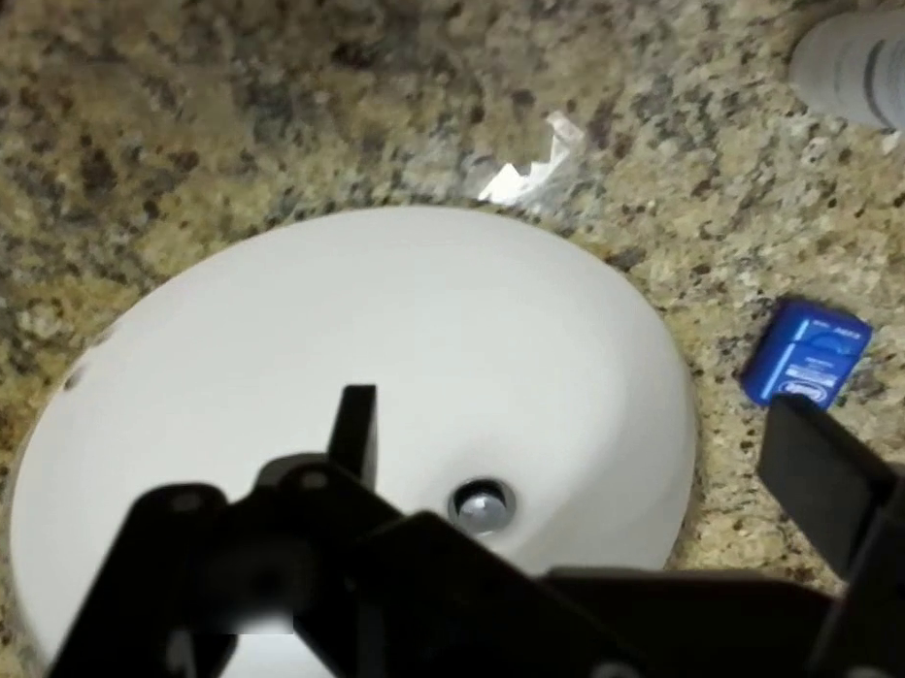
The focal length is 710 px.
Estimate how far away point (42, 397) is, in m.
0.336
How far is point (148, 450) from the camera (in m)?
0.378
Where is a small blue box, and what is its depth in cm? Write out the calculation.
Location: (815, 341)
Opposite edges: (765, 337), (844, 381)
Apparent span = √((844 − 765)² + (381 − 337)²) = 90 px
Real span ≈ 4.2 cm
Distance from the camera = focal length × real span ÷ apparent span = 710 × 4.2 ÷ 90 = 33.1 cm
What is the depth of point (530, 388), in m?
0.459
